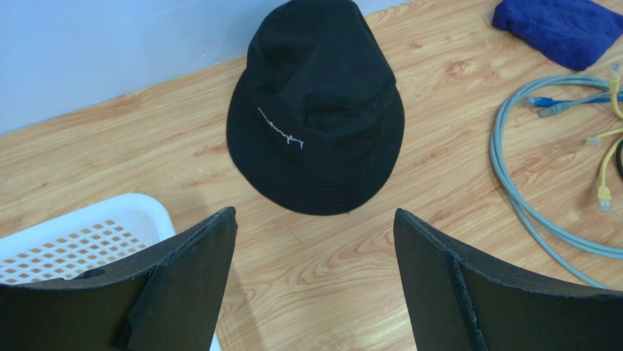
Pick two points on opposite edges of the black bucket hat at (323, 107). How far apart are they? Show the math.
Actual size ≈ 24.2 cm
Edges: (229, 107), (403, 107)
Size in pixels = 403 − 229 = 174 px
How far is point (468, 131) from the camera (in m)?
0.439
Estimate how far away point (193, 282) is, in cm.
9.7
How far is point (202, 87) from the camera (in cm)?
45.1
